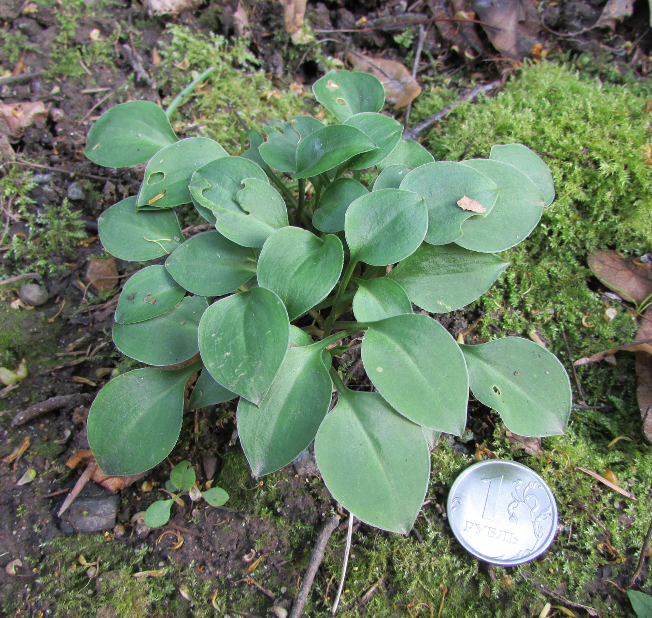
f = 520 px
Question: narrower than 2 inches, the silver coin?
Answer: yep

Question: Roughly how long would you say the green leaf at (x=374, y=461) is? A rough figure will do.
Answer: Roughly 1 inch.

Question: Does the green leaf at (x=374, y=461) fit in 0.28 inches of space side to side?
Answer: nope

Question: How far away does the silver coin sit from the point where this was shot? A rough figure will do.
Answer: The depth is 4 inches.

